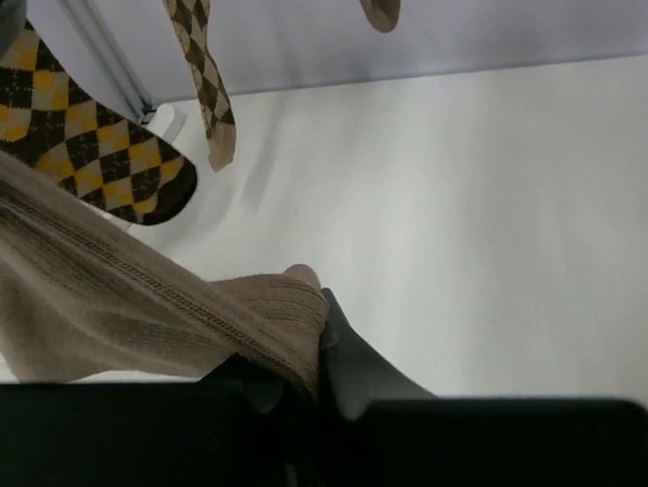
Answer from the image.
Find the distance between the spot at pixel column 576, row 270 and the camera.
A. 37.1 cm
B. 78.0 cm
A.
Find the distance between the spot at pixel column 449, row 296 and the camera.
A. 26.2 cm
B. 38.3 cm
B.
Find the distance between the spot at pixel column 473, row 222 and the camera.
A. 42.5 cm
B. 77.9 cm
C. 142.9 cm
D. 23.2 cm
A.
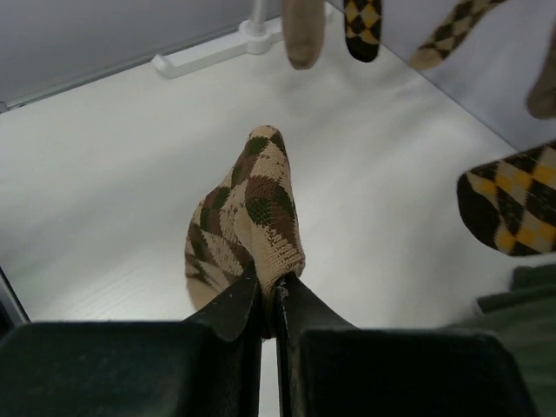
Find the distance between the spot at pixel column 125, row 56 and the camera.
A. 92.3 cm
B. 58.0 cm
B.
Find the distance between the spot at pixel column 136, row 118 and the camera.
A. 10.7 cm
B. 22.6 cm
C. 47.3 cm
C.
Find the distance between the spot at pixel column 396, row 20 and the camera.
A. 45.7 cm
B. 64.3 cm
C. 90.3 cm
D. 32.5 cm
B.
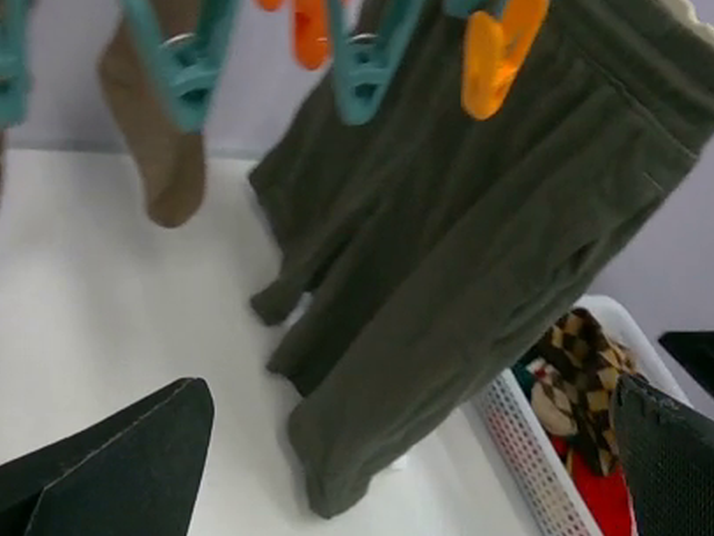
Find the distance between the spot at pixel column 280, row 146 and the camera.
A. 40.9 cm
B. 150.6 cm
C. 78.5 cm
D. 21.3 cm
C.
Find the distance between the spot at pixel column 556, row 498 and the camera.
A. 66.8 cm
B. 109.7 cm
A.
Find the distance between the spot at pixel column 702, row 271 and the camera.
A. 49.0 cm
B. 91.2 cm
B.
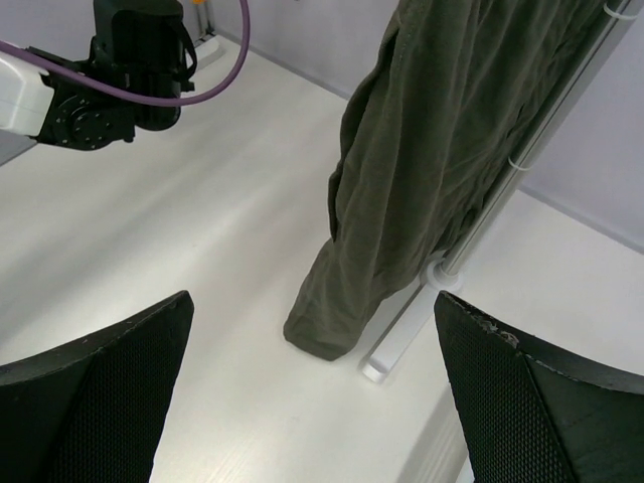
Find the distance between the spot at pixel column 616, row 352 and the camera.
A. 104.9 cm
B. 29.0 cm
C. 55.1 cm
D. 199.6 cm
C.
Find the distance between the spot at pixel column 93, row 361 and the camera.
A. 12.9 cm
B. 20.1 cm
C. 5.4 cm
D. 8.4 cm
D.
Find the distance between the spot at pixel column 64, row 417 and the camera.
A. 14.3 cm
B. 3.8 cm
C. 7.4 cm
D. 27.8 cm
C.
